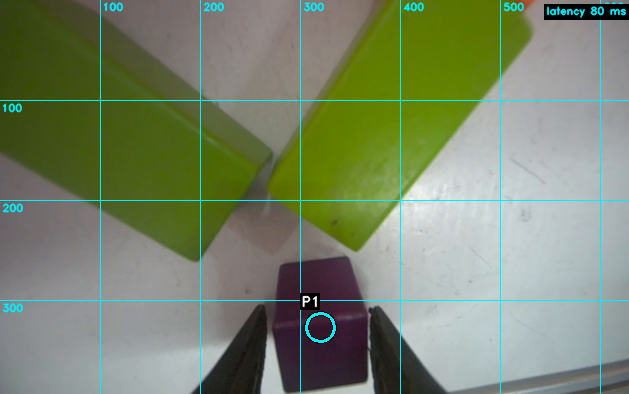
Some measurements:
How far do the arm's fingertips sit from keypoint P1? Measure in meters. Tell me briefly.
About 0.029 meters straight-line.
